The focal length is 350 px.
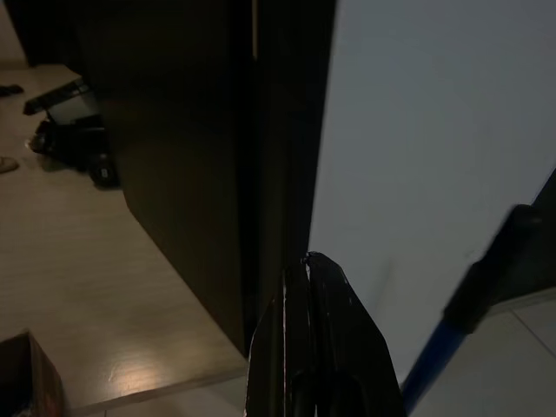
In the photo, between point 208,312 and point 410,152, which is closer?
point 410,152

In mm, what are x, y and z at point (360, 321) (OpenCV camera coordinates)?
(17, 25, 73)

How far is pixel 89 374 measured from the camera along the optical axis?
819 mm

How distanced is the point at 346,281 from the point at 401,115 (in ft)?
0.90

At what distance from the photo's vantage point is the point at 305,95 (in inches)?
11.87

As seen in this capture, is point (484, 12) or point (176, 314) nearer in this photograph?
point (484, 12)

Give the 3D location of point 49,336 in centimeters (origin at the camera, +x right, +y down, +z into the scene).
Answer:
(-57.9, 34.2, 88.3)

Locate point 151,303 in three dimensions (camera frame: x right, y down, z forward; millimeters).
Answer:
(-351, 284, 976)

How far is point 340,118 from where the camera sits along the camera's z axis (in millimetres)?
304

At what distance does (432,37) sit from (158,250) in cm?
105.2

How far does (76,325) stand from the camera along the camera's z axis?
0.91m

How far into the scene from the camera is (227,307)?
0.81 meters

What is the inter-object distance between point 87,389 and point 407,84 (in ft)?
2.98

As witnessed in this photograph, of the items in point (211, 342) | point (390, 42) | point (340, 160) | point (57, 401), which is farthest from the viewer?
point (211, 342)

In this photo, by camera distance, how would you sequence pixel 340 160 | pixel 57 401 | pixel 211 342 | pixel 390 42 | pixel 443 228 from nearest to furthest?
pixel 390 42
pixel 340 160
pixel 443 228
pixel 57 401
pixel 211 342

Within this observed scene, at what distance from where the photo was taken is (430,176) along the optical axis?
0.38 m

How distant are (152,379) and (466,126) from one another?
83.7 centimetres

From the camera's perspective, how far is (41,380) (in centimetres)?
68.0

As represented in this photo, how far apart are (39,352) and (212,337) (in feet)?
1.23

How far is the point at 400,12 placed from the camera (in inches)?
10.25

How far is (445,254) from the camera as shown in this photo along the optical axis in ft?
1.61

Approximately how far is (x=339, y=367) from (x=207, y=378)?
875 millimetres
